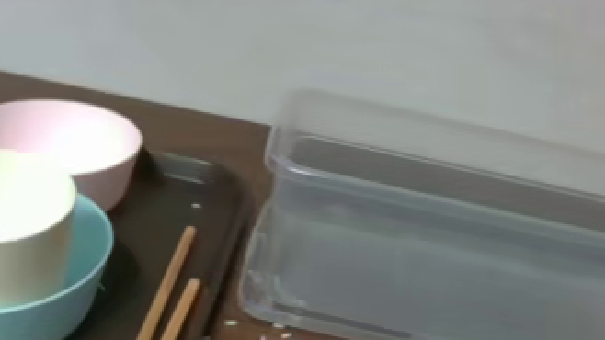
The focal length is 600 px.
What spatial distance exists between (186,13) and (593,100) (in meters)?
0.402

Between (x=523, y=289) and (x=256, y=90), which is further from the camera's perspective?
(x=256, y=90)

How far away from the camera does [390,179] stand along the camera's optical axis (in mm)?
442

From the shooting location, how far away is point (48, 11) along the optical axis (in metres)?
0.598

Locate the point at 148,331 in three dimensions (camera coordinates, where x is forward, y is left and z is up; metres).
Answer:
(0.324, 0.085, -0.090)

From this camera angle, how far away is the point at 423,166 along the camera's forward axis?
1.432ft

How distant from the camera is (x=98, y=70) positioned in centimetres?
61.9

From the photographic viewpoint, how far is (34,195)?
0.302m

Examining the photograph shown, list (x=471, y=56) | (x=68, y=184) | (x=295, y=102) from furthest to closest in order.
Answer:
(x=471, y=56) > (x=295, y=102) > (x=68, y=184)

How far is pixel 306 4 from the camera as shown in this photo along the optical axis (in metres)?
0.571

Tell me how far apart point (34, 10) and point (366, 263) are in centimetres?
43.4

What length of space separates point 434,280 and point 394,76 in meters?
0.274

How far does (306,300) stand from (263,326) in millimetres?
37

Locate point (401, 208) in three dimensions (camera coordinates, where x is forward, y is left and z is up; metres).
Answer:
(0.323, -0.054, -0.021)

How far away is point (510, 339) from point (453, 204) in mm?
105

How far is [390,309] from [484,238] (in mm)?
70

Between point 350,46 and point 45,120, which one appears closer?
point 45,120

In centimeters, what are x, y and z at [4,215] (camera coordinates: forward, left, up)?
(30.5, 15.3, -2.4)

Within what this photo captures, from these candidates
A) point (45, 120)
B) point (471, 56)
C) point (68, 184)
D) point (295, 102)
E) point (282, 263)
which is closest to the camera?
point (68, 184)

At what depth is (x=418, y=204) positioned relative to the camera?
0.318m

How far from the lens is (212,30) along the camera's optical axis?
0.590 meters

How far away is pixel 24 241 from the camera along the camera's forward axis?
250 millimetres

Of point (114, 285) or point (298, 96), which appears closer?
point (114, 285)
